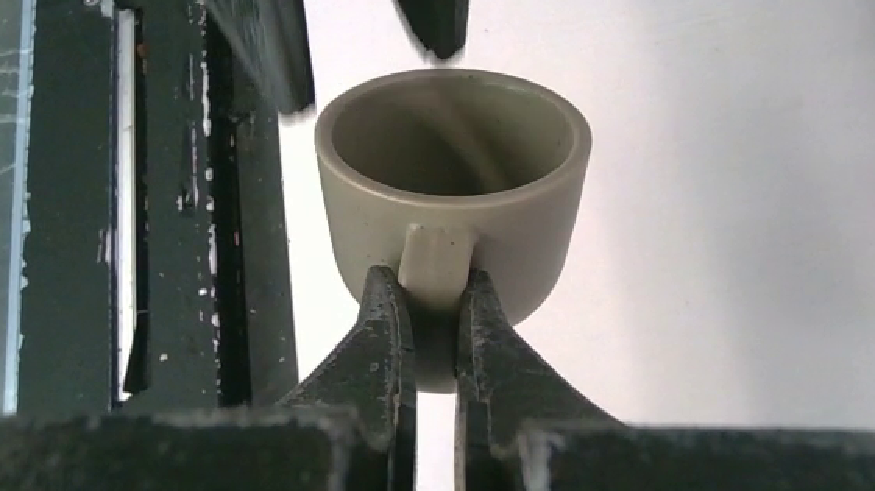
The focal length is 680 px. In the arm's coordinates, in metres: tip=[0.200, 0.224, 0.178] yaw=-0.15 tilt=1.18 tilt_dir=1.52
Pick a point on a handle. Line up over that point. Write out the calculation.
Handle: at (434, 278)
Going straight down, the gripper lands at: (441, 283)
Offset right in the image ≈ 0.005 m
Offset up in the image ≈ -0.003 m
Image right, in the arm's axes = (cos(yaw), sin(yaw)) = (cos(-0.15), sin(-0.15)) = (0.989, -0.149)
Image up, in the arm's axes = (-sin(yaw), cos(yaw)) = (0.149, 0.989)
Move = offset right × image right + offset up × image up = 0.005 × (0.989, -0.149) + (-0.003) × (0.149, 0.989) = (0.004, -0.004) m
Goal = tip + move = (0.200, 0.224) + (0.004, -0.004) = (0.204, 0.220) m
Distance to move = √(0.004² + (-0.004)²) = 0.006 m
Lined up before the move (within 0.02 m)? 0.006 < 0.02, so yes
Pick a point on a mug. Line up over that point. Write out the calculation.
Mug: at (454, 169)
Going straight down, the gripper lands at: (441, 283)
Offset right in the image ≈ -0.002 m
Offset up in the image ≈ 0.034 m
Image right, in the arm's axes = (cos(yaw), sin(yaw)) = (cos(-0.15), sin(-0.15)) = (0.989, -0.149)
Image up, in the arm's axes = (-sin(yaw), cos(yaw)) = (0.149, 0.989)
Move = offset right × image right + offset up × image up = -0.002 × (0.989, -0.149) + 0.034 × (0.149, 0.989) = (0.003, 0.034) m
Goal = tip + move = (0.200, 0.224) + (0.003, 0.034) = (0.203, 0.258) m
Distance to move = √(0.003² + 0.034²) = 0.034 m
Lined up before the move (within 0.02 m)? 0.034 ≥ 0.02, so no
